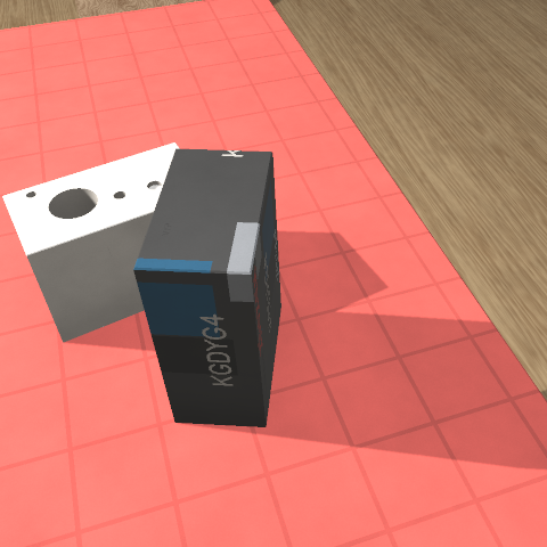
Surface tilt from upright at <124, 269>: 0°
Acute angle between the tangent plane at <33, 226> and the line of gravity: 90°
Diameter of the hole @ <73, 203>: 1.2 inches
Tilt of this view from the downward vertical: 45°
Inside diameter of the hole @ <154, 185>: 0.4 inches
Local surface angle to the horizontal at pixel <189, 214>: 0°
